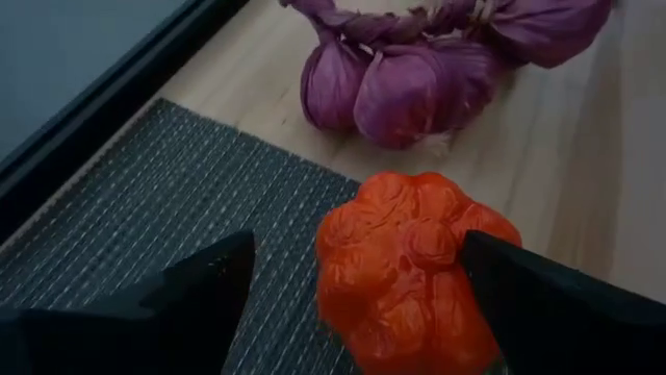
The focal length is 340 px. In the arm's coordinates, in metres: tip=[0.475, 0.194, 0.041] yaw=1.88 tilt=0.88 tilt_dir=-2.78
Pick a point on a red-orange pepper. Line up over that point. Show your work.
Red-orange pepper: at (411, 265)
Spot straight below the gripper: (366, 249)
Gap right in the picture ~ 0.014 m
Gap up in the picture ~ -0.006 m
Picture right, in the arm's axes = (cos(yaw), sin(yaw)) = (cos(1.88), sin(1.88)) = (-0.304, 0.953)
Picture up, in the arm's axes = (-sin(yaw), cos(yaw)) = (-0.953, -0.304)
Move = gap right * picture right + gap up * picture up = 0.014 * (-0.304, 0.953) + (-0.006) * (-0.953, -0.304) = (0.001, 0.015) m
New position = tip + move = (0.475, 0.194) + (0.001, 0.015) = (0.476, 0.209) m
Distance to move = sqrt(0.001**2 + 0.015**2) = 0.015 m
Already lined up (within 0.02 m)? 0.015 < 0.02, so yes
